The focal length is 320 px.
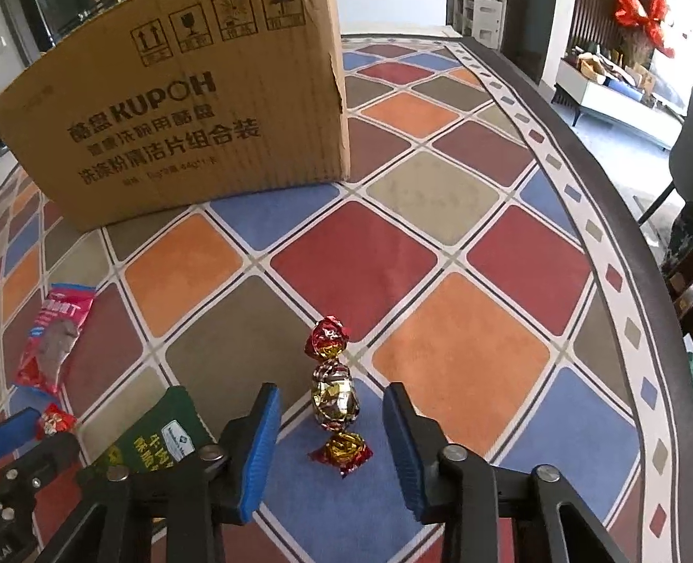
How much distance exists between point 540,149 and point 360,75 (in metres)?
0.208

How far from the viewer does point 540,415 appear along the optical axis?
0.390ft

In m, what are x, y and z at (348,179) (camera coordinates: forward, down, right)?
(0.207, -0.067, 0.001)

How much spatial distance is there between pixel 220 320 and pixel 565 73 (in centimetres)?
253.2

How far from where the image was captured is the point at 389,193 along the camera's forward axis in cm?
19.7

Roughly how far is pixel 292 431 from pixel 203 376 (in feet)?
0.169

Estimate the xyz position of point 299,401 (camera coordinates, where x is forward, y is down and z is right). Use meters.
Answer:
(0.132, 0.051, -0.020)

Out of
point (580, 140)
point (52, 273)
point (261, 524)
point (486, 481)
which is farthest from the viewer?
point (580, 140)

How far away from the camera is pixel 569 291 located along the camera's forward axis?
0.499ft

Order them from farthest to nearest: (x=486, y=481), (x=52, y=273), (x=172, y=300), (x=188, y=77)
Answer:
(x=52, y=273)
(x=172, y=300)
(x=188, y=77)
(x=486, y=481)

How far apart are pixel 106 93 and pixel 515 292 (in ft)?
0.802

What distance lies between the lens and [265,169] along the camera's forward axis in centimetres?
18.7

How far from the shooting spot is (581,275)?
0.157 meters

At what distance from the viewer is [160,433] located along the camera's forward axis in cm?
11.3

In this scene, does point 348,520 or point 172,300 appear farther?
point 172,300

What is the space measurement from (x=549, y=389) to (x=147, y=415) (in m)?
0.187

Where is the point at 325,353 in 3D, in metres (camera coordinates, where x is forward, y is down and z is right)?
(0.127, 0.029, -0.008)

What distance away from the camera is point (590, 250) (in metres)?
0.167

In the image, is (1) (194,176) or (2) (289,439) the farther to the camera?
(1) (194,176)

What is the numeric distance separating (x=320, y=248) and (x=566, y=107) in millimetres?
2514

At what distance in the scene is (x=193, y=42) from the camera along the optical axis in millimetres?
109

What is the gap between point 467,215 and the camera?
18.4 cm

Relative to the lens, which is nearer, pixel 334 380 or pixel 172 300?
pixel 334 380
